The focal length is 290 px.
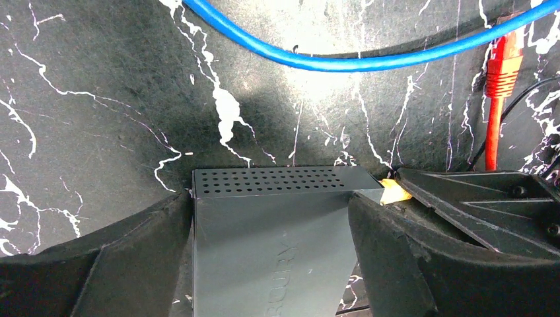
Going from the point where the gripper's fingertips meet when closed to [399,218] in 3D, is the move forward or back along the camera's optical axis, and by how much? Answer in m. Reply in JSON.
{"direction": "back", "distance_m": 0.046}

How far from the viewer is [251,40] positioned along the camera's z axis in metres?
0.120

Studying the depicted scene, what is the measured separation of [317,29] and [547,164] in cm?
23.2

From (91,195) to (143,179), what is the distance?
0.026 m

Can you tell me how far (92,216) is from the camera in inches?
5.65

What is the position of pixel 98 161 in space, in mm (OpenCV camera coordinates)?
(-82, 0, 131)

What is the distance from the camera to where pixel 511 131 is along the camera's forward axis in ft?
0.642

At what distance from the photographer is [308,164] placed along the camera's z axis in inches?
6.45

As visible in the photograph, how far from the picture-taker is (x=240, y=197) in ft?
0.426

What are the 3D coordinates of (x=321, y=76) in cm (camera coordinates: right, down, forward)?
(2.3, -4.1, 13.9)

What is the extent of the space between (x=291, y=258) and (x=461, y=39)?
0.145 meters

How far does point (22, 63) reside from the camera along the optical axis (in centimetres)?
10.5

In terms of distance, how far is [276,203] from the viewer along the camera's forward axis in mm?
137

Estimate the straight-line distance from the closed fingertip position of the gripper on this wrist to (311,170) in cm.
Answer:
2.8

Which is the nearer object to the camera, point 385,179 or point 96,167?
point 96,167

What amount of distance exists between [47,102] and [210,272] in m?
0.106

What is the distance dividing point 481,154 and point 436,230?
7.5 centimetres

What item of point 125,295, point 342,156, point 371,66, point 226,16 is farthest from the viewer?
point 342,156

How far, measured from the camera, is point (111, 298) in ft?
0.246

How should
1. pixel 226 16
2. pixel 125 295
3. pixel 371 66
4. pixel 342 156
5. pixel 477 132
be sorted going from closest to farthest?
pixel 125 295 < pixel 226 16 < pixel 371 66 < pixel 342 156 < pixel 477 132

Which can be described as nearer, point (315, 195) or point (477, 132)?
point (315, 195)

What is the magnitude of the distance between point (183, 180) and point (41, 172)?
0.201 feet

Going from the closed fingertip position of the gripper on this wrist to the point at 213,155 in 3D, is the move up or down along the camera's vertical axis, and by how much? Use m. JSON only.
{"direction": "up", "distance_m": 0.021}

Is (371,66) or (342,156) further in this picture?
(342,156)

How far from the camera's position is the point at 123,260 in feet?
0.263

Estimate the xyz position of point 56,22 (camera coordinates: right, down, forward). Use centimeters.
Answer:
(-7.9, -5.0, 10.2)

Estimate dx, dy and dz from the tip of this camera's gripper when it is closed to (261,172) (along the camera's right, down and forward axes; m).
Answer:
(-0.005, -0.012, 0.000)
